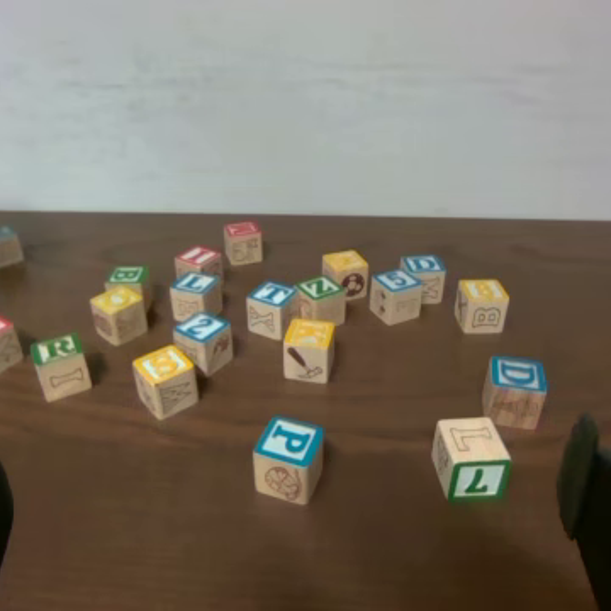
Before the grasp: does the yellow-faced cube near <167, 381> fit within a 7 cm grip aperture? yes
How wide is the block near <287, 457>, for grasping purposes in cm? 3.6 cm
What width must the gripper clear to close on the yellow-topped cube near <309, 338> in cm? 3.3 cm
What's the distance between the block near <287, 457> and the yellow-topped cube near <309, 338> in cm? 10.4 cm
